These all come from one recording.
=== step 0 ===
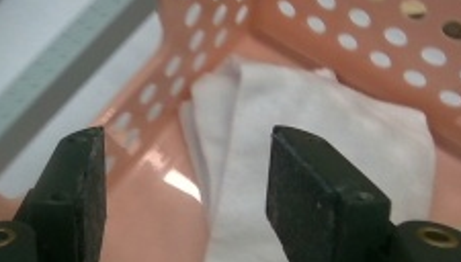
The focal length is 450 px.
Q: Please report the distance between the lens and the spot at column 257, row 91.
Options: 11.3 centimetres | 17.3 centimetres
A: 17.3 centimetres
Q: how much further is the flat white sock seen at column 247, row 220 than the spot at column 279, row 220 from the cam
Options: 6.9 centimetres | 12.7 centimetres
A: 6.9 centimetres
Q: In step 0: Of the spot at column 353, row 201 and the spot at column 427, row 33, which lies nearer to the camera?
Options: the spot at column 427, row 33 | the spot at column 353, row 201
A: the spot at column 353, row 201
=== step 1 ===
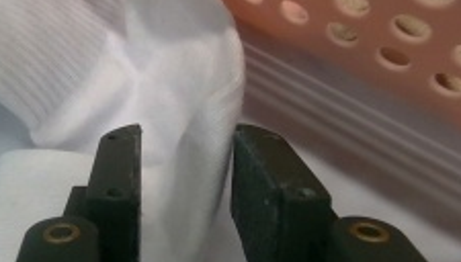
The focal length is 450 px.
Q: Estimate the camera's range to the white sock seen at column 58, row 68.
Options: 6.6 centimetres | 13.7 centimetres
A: 13.7 centimetres
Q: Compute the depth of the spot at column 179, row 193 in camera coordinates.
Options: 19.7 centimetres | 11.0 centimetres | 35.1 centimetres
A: 11.0 centimetres
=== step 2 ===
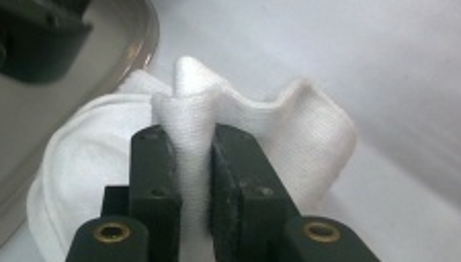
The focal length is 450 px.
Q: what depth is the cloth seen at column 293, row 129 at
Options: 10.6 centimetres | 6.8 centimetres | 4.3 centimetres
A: 10.6 centimetres
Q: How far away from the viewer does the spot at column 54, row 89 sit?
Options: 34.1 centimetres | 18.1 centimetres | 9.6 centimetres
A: 18.1 centimetres
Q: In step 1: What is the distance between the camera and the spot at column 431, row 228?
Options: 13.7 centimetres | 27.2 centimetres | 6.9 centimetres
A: 13.7 centimetres
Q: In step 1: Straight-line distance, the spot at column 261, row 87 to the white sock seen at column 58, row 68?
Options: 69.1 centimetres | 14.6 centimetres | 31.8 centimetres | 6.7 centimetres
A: 6.7 centimetres
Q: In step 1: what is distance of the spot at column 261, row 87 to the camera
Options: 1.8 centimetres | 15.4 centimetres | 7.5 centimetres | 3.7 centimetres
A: 15.4 centimetres
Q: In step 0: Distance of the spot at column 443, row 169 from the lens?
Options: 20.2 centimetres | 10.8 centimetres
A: 20.2 centimetres
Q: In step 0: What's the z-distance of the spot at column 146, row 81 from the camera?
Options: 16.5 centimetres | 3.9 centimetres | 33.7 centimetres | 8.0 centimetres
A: 16.5 centimetres
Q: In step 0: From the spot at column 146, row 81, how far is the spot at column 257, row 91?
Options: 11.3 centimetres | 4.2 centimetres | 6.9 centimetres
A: 4.2 centimetres
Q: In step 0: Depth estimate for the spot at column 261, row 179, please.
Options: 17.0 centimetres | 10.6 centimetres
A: 17.0 centimetres
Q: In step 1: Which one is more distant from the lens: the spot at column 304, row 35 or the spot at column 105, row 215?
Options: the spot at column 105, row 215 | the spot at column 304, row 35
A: the spot at column 304, row 35
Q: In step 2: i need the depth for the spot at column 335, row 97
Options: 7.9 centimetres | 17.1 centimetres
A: 17.1 centimetres
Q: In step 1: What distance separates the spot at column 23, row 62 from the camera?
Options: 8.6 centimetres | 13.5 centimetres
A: 13.5 centimetres
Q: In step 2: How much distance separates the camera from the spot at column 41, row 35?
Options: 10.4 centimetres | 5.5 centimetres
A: 10.4 centimetres
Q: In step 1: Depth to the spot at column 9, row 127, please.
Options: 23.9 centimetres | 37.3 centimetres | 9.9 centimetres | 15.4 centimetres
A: 15.4 centimetres
